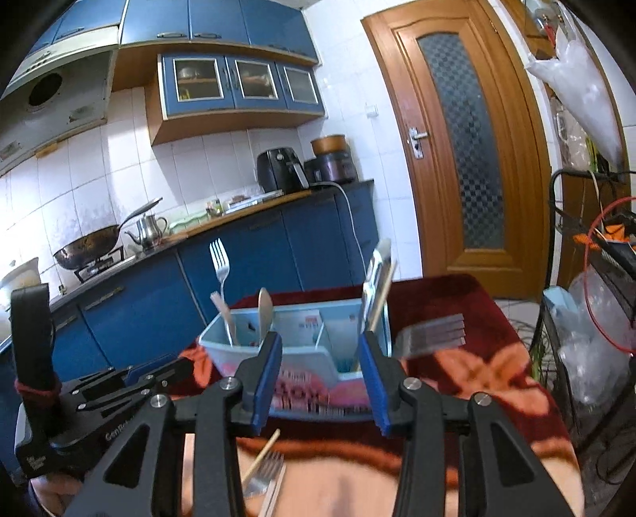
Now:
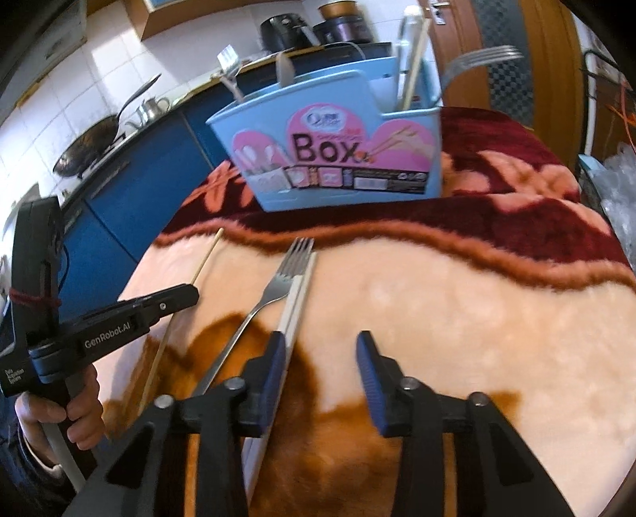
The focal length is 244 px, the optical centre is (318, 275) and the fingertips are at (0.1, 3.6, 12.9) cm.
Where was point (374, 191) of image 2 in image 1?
[333, 415]
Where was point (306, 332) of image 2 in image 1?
out of view
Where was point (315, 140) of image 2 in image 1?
[287, 385]
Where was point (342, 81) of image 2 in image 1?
[309, 356]
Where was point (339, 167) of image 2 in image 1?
[306, 402]
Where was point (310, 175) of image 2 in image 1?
[283, 402]
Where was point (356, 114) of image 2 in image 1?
[319, 376]
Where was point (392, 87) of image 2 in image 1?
[355, 331]
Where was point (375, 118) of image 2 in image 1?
[333, 380]
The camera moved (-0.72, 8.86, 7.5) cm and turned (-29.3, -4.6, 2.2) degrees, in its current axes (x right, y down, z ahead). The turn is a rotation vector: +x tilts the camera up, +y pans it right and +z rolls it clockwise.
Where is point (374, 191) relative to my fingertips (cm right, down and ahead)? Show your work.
Same point in image 1: (333, 415)
Lens distortion: too large to triangulate
Depth ≈ 19.3 cm
Right of the camera ≈ 4.7 cm
Down from the camera ≈ -7.1 cm
From the fingertips = (right, down, depth) - fingertips = (4.7, -7.1, 19.3) - (0.1, 3.6, 12.9) = (4.6, -10.7, 6.4) cm
Between the fingers? no
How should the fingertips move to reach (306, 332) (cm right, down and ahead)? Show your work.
Same point in image 1: out of view, so can't triangulate
Depth ≈ 14.3 cm
Right of the camera = (x - centre x) × depth / focal length = (306 - 318) × 14.3 / 244 = -0.7 cm
Down from the camera = (y - centre y) × depth / focal length = (332 - 275) × 14.3 / 244 = 3.3 cm
From the fingertips = (right, down, depth) - fingertips = (-0.7, 3.3, 14.3) - (0.1, 3.6, 12.9) = (-0.8, -0.3, 1.4) cm
Between the fingers? maybe
